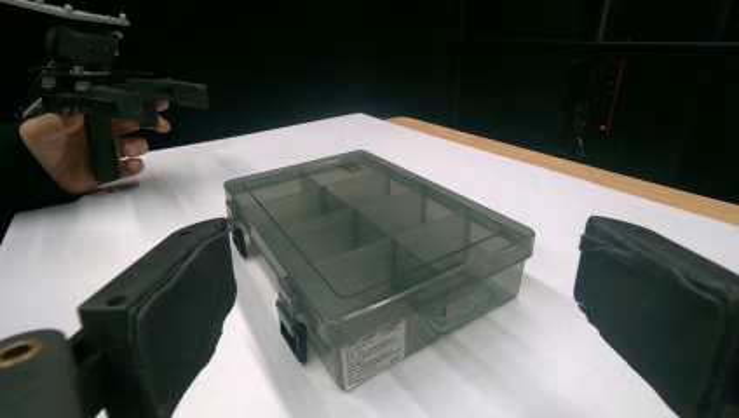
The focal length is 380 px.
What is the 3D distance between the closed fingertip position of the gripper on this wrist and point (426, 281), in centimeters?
7.8

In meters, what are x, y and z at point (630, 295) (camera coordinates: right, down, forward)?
(0.051, 0.017, 0.073)

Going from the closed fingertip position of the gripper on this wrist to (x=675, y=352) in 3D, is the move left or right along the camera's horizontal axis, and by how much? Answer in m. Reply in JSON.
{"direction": "right", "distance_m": 0.044}

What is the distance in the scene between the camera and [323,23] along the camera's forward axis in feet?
2.935

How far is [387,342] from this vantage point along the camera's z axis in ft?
0.595

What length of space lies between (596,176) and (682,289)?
0.448 metres

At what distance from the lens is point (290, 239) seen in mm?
223

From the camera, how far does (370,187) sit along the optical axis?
32.7cm

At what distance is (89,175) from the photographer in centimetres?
39.3

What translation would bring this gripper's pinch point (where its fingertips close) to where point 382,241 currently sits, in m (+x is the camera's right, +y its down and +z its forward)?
(-0.001, 0.012, 0.111)

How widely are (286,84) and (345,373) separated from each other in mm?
803

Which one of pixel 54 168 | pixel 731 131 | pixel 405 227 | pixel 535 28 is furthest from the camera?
pixel 731 131

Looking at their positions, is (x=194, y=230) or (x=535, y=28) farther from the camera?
(x=535, y=28)

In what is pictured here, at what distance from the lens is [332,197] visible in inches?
11.40

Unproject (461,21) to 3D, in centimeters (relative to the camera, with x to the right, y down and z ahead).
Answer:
(31.6, -64.3, 129.4)

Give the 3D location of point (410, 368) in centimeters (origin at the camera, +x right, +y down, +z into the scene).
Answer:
(2.1, 8.2, 19.4)

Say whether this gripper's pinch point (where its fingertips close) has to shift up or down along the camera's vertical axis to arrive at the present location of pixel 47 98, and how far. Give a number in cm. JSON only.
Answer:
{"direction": "up", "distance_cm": 9.5}

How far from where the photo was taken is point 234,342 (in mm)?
213

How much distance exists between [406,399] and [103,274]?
23.9cm

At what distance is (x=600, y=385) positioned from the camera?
18.2 cm

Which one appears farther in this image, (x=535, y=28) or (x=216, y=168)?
(x=535, y=28)

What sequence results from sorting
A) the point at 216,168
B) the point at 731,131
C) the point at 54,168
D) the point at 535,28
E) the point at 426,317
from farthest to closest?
the point at 731,131 > the point at 535,28 > the point at 216,168 > the point at 54,168 > the point at 426,317

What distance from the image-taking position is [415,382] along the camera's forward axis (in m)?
0.186

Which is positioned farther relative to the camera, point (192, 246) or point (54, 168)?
point (54, 168)

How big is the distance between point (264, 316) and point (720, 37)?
135.9 centimetres

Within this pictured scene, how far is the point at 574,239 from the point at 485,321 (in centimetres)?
12.5

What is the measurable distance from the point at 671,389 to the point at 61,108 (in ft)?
1.318
